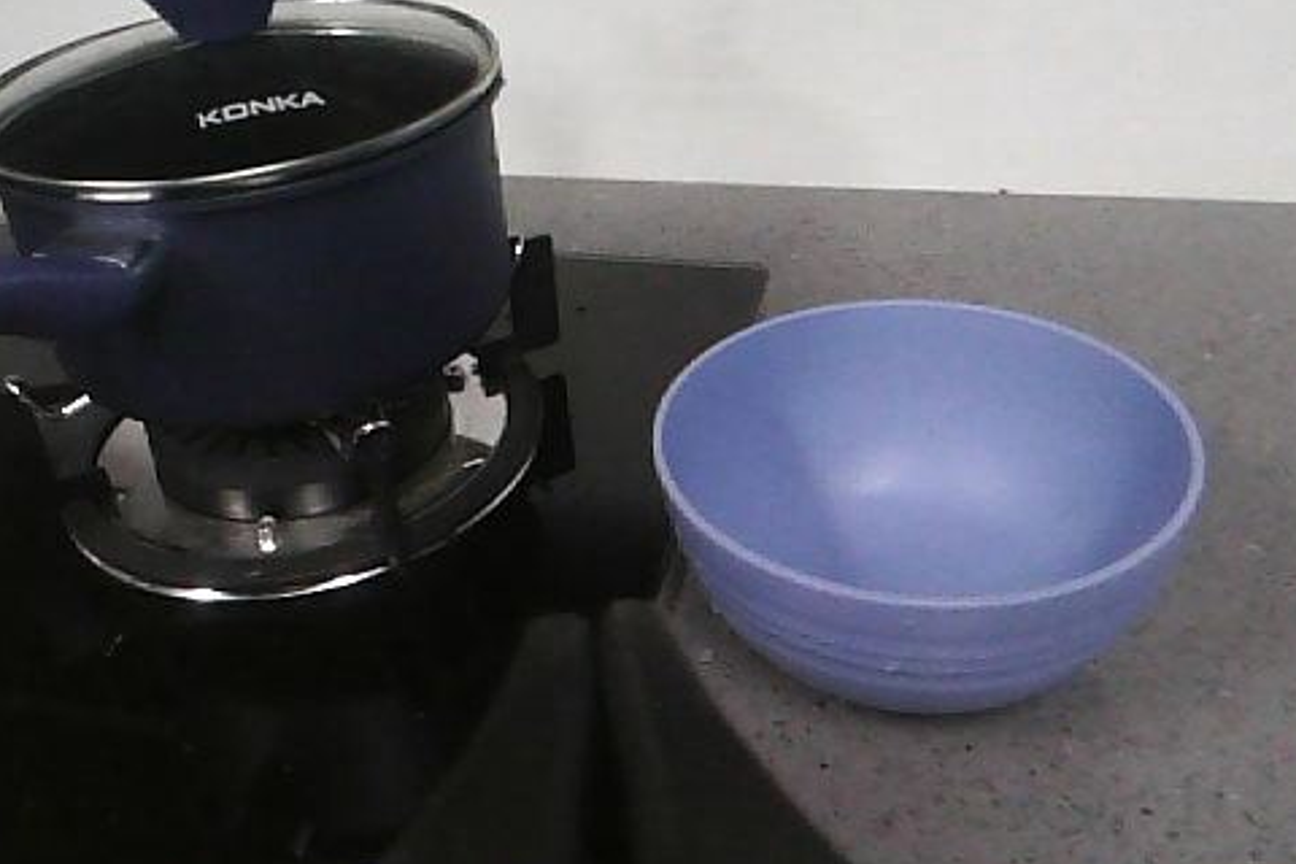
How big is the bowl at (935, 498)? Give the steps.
Physical span ≈ 13.4 cm
Opposite edges: (668, 506), (1194, 506)
Apparent span = 1194 − 668 = 526 px
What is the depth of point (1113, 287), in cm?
57.6
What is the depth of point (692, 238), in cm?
64.9
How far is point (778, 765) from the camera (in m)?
0.37
